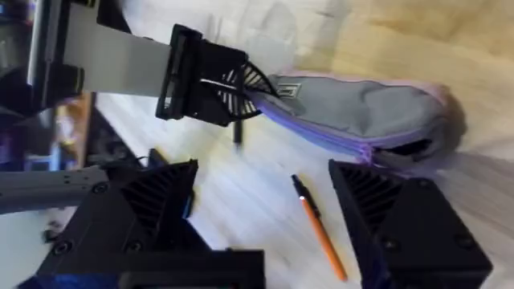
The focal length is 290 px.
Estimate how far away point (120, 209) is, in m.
0.126
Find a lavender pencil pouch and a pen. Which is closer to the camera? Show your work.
Lavender pencil pouch: at (375, 120), depth ~ 26.0 cm
Pen: at (303, 193), depth ~ 40.1 cm
Comparison: 26.0 < 40.1
Closer: lavender pencil pouch
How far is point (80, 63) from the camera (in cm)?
24.9
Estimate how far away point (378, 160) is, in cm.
25.3
